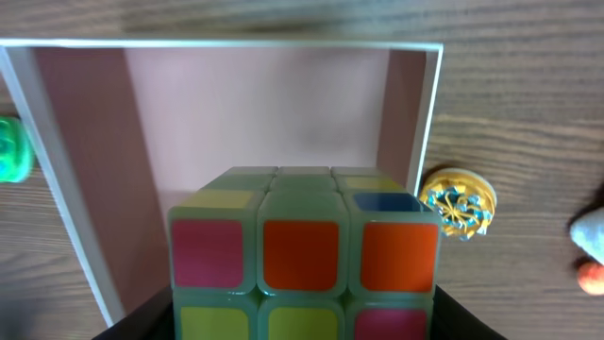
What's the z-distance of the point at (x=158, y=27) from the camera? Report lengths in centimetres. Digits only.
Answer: 20.9
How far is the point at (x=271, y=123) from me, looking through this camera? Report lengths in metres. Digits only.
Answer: 0.235
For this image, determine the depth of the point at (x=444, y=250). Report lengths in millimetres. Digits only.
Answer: 279
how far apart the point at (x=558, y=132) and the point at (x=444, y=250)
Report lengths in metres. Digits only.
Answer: 0.130
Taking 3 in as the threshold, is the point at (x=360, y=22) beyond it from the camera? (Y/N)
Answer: Y
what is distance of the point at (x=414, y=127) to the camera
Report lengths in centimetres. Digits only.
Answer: 14.5
